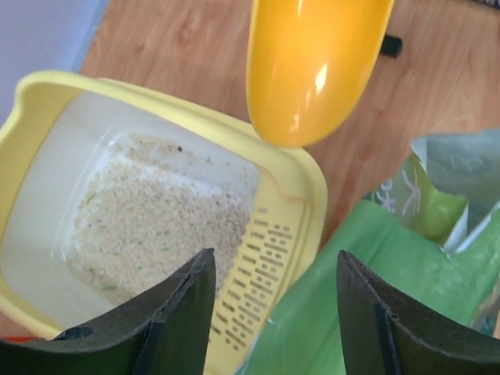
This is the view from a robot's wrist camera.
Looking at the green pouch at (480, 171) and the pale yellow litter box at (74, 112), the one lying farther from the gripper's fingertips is the pale yellow litter box.
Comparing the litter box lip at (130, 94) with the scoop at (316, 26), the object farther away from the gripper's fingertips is the litter box lip.
